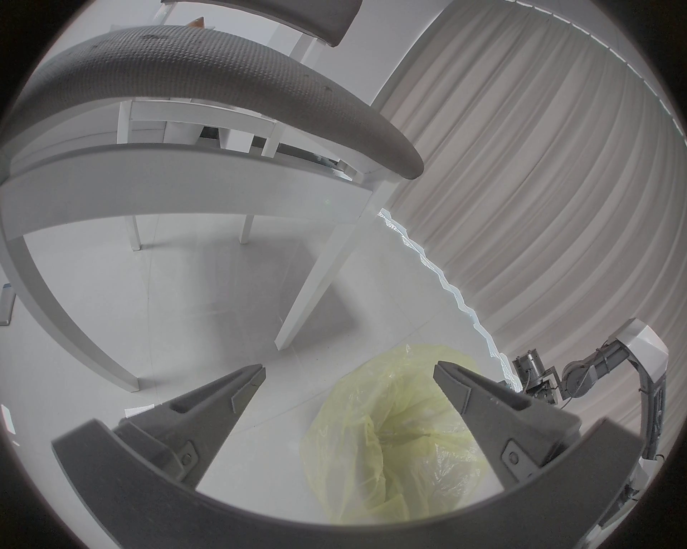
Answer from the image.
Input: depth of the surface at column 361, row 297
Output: 68.1 centimeters or so.
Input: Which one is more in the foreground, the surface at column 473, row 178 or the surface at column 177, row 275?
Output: It looks like the surface at column 177, row 275 is nearer.
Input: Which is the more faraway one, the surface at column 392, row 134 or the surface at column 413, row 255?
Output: Looks like the surface at column 413, row 255.
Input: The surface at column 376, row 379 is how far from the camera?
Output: Estimated at 18.5 centimeters.
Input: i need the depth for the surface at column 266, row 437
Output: Roughly 26.6 centimeters from the viewpoint.
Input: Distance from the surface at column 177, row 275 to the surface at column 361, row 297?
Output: Straight line: 58.6 centimeters.
